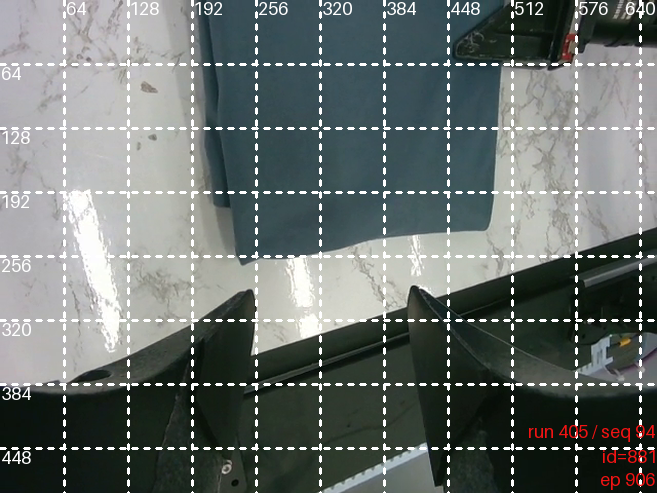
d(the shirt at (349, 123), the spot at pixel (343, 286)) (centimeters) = 14.0
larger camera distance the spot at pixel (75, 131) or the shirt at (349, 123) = shirt at (349, 123)
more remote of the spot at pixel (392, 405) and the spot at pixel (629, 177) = spot at pixel (629, 177)
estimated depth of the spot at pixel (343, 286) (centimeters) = 36.3
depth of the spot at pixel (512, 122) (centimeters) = 41.6
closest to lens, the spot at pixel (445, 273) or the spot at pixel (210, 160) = spot at pixel (210, 160)
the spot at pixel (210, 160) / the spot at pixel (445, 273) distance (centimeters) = 24.8
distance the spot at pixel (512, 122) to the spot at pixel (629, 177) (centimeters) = 21.3
